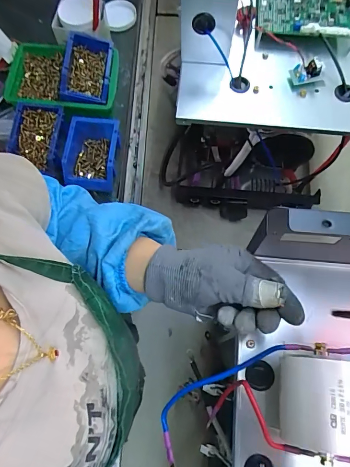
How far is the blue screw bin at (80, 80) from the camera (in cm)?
77.8
